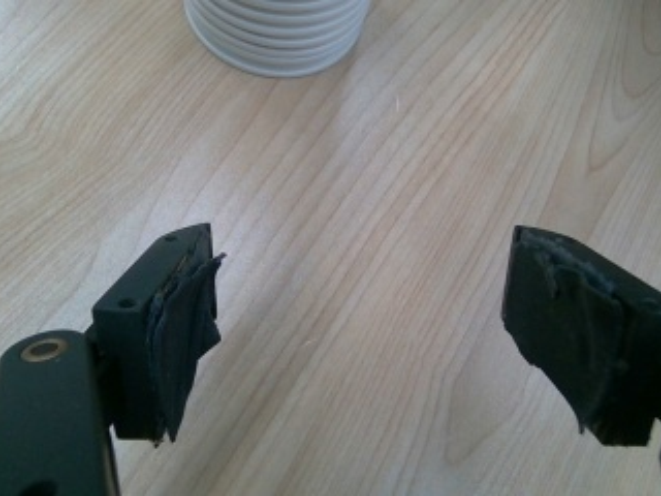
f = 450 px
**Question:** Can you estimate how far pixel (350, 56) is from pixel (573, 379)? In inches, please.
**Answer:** approx. 5.9 in

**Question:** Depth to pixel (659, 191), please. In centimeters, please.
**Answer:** approx. 18.6 cm

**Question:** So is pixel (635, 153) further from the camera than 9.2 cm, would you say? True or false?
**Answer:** true

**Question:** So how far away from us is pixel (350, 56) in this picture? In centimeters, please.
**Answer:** approx. 18.1 cm

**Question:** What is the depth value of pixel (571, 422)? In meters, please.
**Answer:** approx. 0.151 m

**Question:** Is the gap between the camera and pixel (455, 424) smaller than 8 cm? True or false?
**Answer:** false

